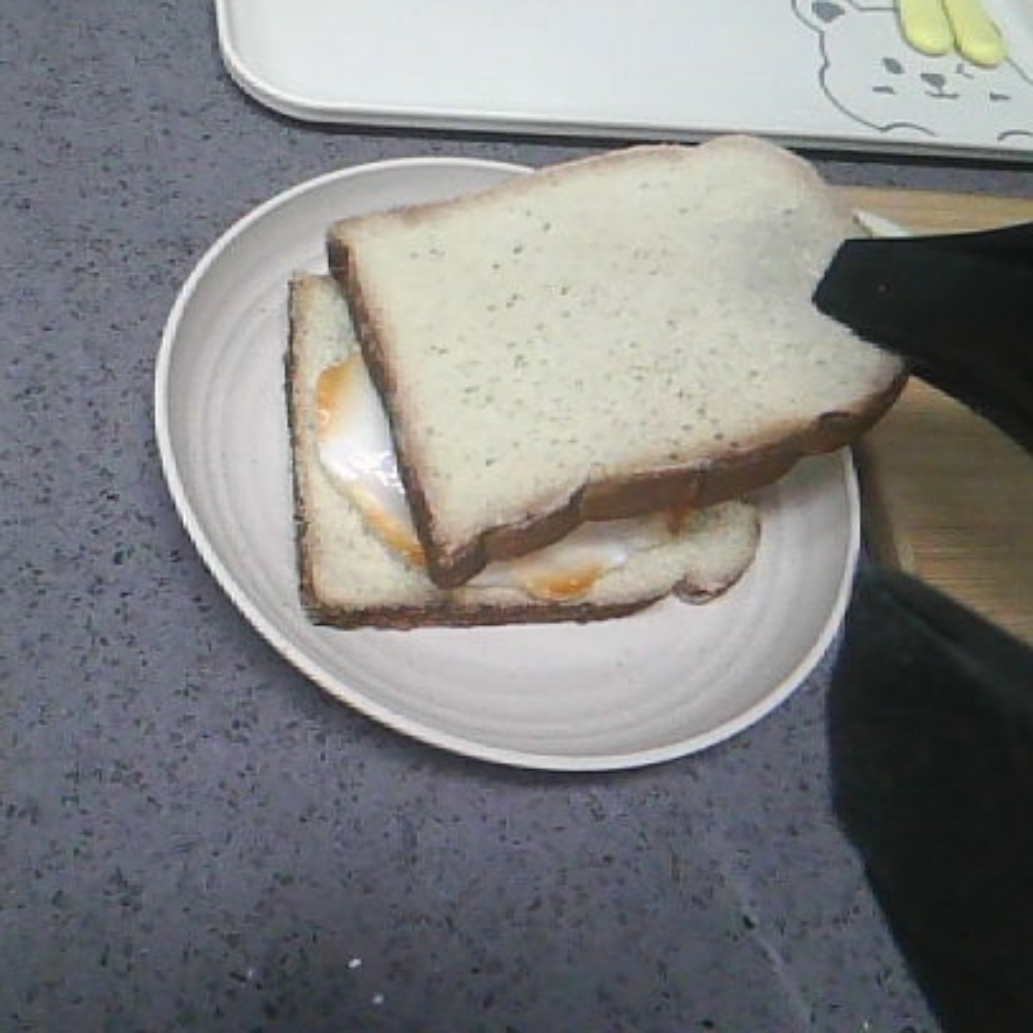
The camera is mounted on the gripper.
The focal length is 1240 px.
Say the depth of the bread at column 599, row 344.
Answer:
32.4 cm
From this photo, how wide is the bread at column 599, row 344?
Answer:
12.3 cm
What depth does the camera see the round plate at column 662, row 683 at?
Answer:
32.6 cm
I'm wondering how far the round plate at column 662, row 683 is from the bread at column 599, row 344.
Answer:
9.0 cm
